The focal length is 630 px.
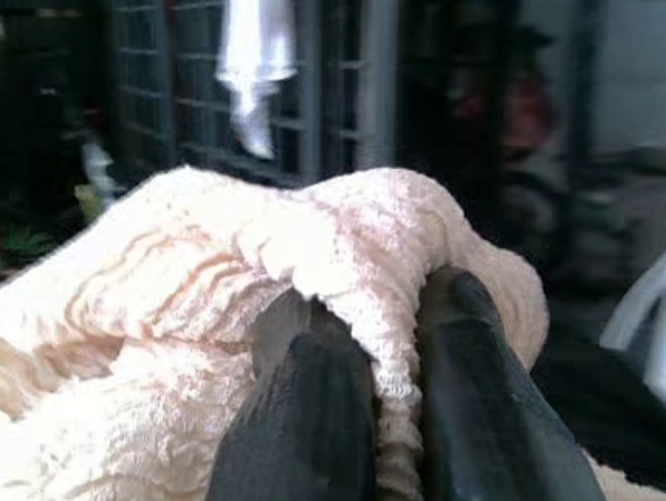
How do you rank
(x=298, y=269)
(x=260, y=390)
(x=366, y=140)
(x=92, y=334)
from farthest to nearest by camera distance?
(x=366, y=140), (x=92, y=334), (x=298, y=269), (x=260, y=390)

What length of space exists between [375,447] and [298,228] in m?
0.036

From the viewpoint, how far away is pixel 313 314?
0.242ft

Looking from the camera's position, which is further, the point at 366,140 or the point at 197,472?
the point at 366,140

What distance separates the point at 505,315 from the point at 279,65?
3.964ft

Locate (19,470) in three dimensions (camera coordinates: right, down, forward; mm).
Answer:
(-43, 30, 85)

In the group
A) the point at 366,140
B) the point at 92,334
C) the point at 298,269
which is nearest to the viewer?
the point at 298,269

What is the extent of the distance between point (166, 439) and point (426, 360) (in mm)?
39

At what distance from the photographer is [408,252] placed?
85 millimetres

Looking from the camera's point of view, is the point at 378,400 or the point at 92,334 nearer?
the point at 378,400

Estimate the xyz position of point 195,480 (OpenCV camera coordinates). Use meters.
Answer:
(-0.018, 0.030, 0.080)

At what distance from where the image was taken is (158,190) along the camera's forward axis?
10.7 centimetres

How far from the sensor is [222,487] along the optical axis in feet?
0.188

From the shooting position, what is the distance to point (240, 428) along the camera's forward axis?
2.40 inches

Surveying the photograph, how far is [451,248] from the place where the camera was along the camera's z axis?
0.319 feet

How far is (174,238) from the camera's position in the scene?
0.338 ft

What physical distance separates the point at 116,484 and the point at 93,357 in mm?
35

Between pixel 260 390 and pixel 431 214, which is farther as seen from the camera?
pixel 431 214

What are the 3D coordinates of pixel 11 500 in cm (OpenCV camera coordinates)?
(-4.2, 3.3, 8.0)

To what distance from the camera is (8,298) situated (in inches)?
4.47

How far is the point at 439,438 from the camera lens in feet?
0.200

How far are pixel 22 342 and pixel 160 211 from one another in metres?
0.035

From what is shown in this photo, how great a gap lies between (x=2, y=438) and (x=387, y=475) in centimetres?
7.2
